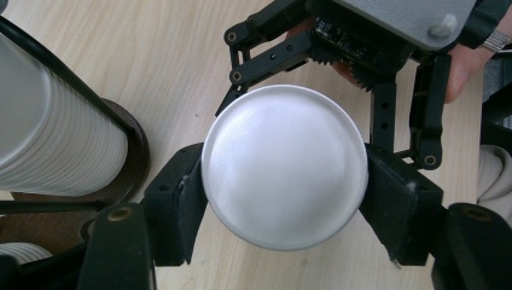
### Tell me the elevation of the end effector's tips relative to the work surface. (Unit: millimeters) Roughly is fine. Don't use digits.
One hundred twenty-four millimetres

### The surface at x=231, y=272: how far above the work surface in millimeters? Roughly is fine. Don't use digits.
Zero millimetres

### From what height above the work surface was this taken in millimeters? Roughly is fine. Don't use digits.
Two hundred thirty-four millimetres

